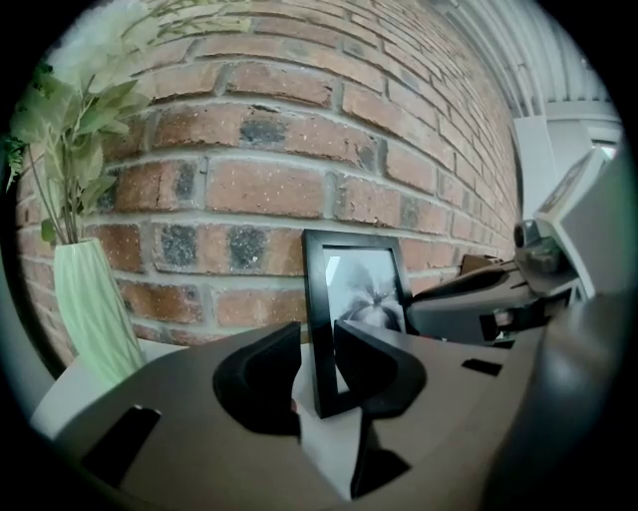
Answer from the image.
Operator: Is the spot at pixel column 425, row 229 more remote from the camera than the spot at pixel column 404, row 185?
Robot: yep
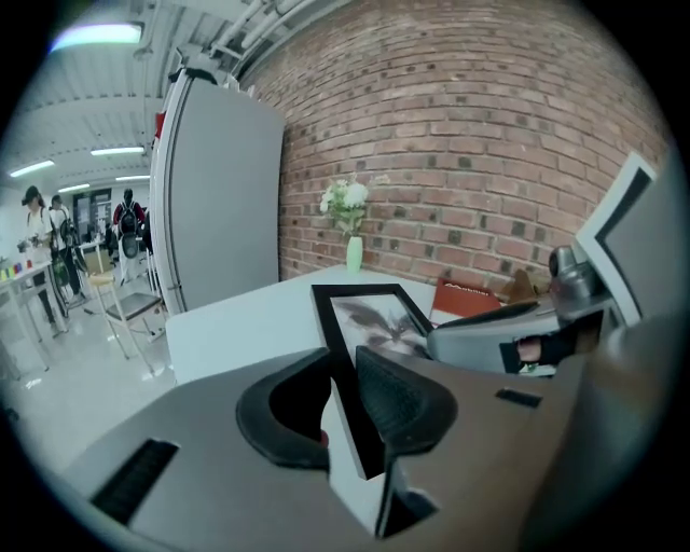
Operator: Is the spot at pixel column 270, row 231 more remote from the camera than the spot at pixel column 419, row 162?
Robot: yep
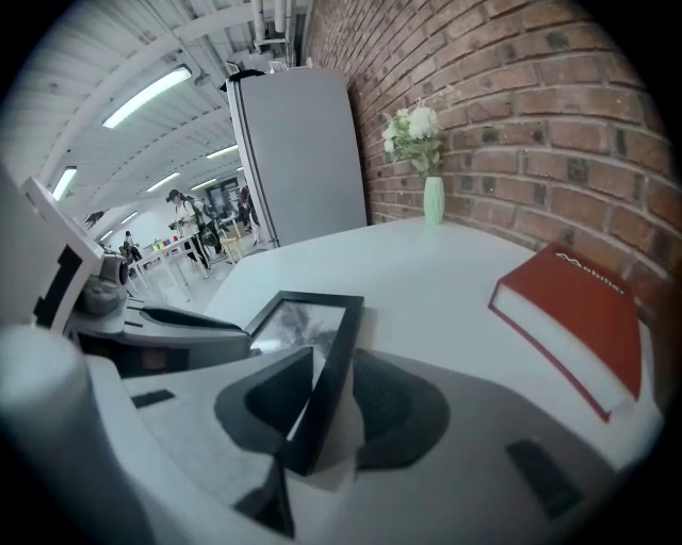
Operator: Is the spot at pixel column 239, row 354 more remote from the camera than the spot at pixel column 248, row 364?
Robot: yep
